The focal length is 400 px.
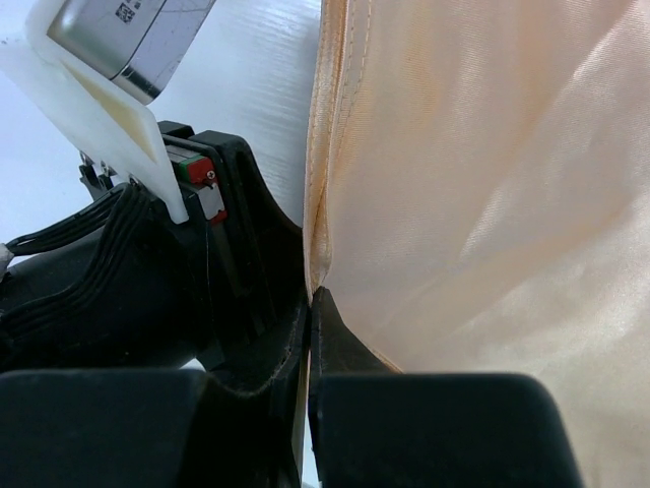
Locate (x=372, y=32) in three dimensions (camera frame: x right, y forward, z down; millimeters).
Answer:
(21, 182, -98)

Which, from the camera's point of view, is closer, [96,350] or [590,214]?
[96,350]

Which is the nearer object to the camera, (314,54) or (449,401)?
(449,401)

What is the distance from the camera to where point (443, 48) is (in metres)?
0.180

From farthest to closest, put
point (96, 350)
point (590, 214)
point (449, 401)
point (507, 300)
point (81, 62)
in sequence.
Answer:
point (507, 300) > point (590, 214) > point (96, 350) > point (81, 62) > point (449, 401)

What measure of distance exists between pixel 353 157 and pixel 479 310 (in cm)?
10.5

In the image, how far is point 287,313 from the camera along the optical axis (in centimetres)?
11.6

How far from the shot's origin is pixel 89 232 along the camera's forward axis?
0.119 meters

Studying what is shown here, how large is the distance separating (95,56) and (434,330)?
0.645 feet

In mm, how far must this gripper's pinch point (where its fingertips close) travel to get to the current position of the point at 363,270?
74

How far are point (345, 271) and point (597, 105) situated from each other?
0.140m

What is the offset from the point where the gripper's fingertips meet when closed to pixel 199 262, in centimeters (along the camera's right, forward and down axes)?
(-3.2, -3.2, -1.5)

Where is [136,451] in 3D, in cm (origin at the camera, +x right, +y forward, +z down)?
(-1.4, 3.0, 1.5)

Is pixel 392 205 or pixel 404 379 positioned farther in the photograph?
pixel 392 205

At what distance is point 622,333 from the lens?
0.197 meters

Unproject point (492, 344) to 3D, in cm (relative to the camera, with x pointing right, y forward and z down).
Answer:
(9.0, 21.7, 5.3)

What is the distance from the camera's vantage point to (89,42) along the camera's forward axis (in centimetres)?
8.7

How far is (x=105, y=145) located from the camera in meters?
0.112

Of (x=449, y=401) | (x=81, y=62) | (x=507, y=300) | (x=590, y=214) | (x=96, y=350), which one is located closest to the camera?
(x=449, y=401)

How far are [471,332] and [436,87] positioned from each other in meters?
0.128

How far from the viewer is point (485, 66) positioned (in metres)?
0.178

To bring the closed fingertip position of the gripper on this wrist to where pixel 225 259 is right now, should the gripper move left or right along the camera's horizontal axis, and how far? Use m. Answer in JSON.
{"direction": "left", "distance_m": 0.026}

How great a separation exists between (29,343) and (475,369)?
20.6 cm

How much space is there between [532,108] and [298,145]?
11.5cm

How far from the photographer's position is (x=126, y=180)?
0.119m

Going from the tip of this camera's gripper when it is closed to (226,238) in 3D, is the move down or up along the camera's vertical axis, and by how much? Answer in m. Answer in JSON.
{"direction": "up", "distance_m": 0.022}

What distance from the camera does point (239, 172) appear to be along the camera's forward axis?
0.124 metres
